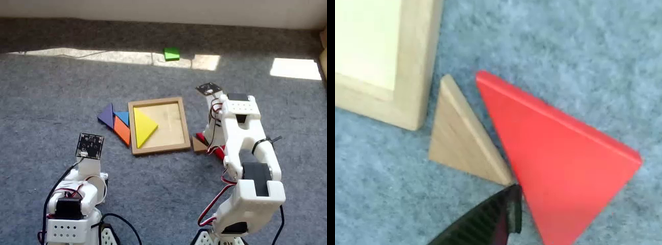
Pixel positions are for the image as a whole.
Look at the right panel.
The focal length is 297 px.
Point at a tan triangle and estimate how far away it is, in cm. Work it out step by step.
Pixel: (463, 142)
Endpoints: (430, 159), (482, 126)
Span in pixels = sqrt((482 - 430)^2 + (159 - 126)^2) = 62 px
Actual span: about 2.5 cm
Depth = focal length * actual span / span in pixels = 297 * 2.5 / 62 = 12.0 cm
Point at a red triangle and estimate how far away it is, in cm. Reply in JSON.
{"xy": [563, 171], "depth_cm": 11.2}
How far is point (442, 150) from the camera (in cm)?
11.4
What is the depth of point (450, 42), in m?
0.103
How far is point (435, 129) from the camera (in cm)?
11.0
